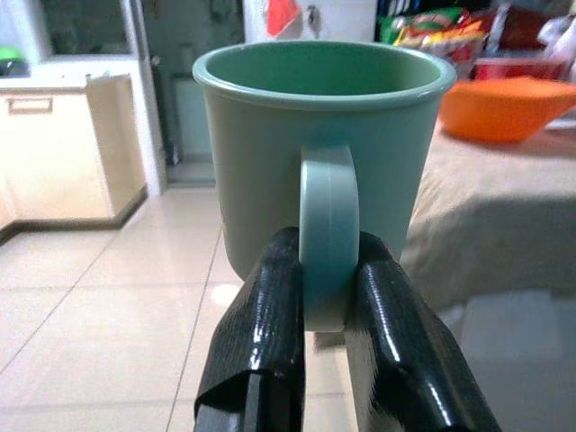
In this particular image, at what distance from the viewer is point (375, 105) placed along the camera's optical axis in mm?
87

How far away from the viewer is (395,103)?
0.293ft

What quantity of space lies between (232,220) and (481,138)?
0.387m

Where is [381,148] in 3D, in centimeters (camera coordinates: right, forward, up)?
(2.4, 9.8, 1.8)

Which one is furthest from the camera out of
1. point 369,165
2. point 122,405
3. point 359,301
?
point 122,405

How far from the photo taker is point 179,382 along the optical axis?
0.949m

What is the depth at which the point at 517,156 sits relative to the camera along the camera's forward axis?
0.367 meters

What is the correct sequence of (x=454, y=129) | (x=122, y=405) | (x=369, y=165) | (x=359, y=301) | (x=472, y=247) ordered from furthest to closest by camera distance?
(x=122, y=405) → (x=454, y=129) → (x=472, y=247) → (x=369, y=165) → (x=359, y=301)

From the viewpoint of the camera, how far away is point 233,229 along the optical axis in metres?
0.127

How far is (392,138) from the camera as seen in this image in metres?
0.098

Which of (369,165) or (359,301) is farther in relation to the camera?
(369,165)

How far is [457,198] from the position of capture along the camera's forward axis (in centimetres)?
28.2

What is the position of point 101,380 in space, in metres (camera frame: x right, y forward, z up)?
(-0.501, 0.950, -0.433)

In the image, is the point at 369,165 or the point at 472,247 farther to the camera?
the point at 472,247

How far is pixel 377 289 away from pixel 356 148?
0.041 m

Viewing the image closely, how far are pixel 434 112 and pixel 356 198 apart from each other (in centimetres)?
4.6

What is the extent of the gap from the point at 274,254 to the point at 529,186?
30.0 cm

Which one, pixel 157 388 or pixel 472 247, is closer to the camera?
pixel 472 247

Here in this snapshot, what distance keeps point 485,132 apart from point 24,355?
4.107 ft

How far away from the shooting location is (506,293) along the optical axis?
321mm

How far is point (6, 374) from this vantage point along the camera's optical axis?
96.3 cm

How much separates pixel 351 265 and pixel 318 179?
2.0 centimetres

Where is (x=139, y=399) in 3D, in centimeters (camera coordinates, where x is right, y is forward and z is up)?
(-38.0, 90.5, -46.0)
